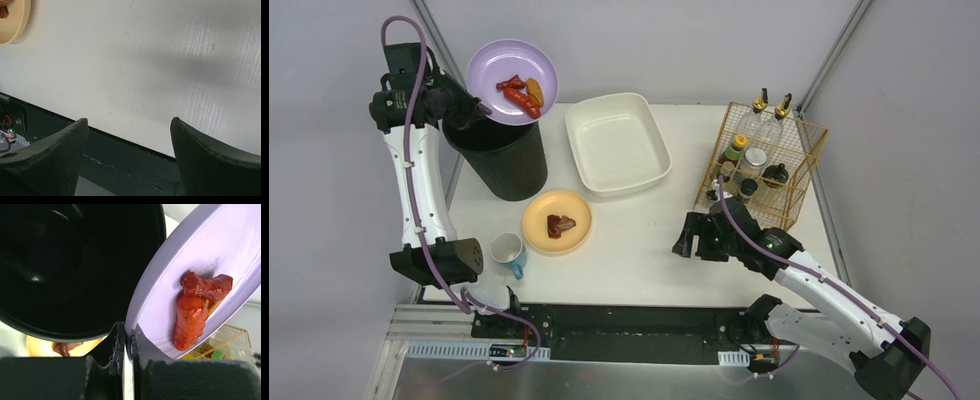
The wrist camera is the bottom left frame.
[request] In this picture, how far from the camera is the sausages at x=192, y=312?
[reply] That's 16.0 cm.
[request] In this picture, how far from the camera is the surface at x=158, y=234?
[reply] That's 29.0 cm.
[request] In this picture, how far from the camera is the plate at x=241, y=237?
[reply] That's 15.6 cm.
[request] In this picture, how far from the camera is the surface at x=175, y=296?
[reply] That's 16.3 cm.
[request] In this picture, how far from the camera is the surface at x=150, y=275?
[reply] That's 9.9 cm.
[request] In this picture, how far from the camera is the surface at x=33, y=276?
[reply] That's 35.1 cm.
